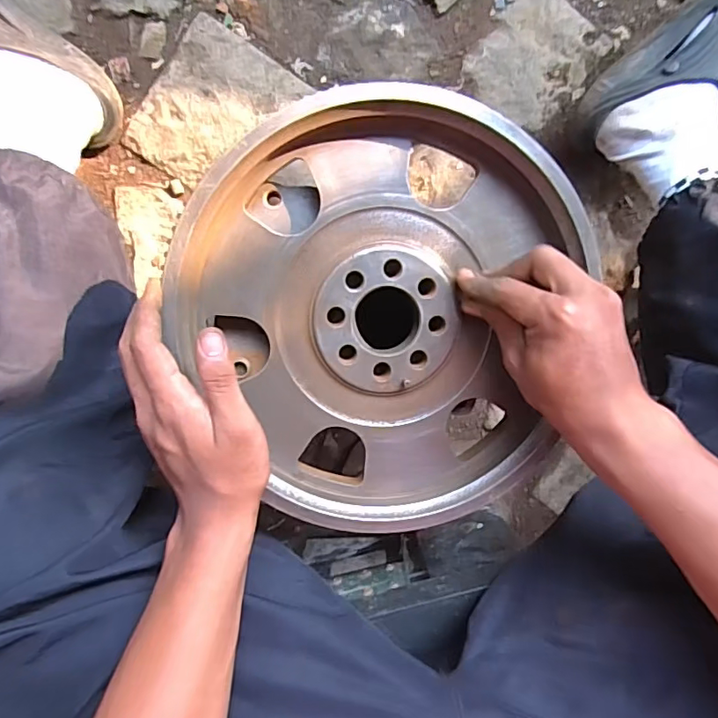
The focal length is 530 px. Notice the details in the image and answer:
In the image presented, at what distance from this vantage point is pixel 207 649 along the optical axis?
31.5cm

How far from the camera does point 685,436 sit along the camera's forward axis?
0.321m

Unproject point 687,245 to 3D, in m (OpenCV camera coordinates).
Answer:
(0.318, -0.110, 0.512)

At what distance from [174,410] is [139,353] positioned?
41 millimetres

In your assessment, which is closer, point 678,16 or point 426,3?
point 678,16

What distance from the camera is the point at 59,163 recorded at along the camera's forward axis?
550 mm

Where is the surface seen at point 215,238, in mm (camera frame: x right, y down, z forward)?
(-101, -85, 371)

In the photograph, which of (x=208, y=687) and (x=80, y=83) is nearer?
(x=208, y=687)

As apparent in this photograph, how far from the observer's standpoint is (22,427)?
405 millimetres

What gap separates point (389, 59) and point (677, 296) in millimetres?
427

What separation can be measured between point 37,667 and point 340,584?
10.58 inches

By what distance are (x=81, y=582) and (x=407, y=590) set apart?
26.1cm

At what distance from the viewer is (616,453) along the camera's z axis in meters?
0.320

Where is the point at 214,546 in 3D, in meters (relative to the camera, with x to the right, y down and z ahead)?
(-0.090, 0.117, 0.329)

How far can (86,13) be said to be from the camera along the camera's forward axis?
1.980 ft

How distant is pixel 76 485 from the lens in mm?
405

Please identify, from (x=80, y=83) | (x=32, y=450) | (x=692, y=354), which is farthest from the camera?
(x=80, y=83)

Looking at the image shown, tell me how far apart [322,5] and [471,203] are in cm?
41.3

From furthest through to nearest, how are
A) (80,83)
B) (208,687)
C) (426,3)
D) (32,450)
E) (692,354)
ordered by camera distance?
(426,3)
(80,83)
(692,354)
(32,450)
(208,687)

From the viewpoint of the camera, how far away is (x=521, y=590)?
1.367 ft

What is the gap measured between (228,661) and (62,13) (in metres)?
0.688

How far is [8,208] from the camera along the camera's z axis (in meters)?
0.477
